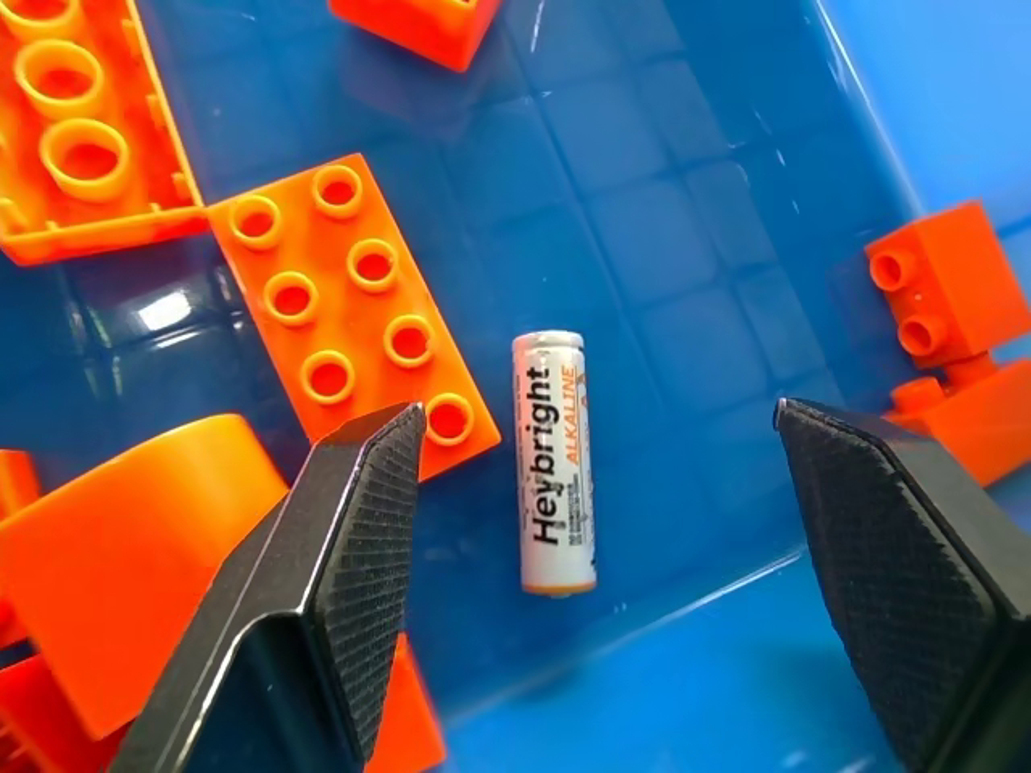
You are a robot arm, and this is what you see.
In the real scene, the orange eight-stud brick and the battery are separated by two inches, point to point.
The estimate for the length of the battery is two inches.
The distance from the camera to the battery is five inches.
Relative to the camera, the orange eight-stud brick sits at a depth of five inches.
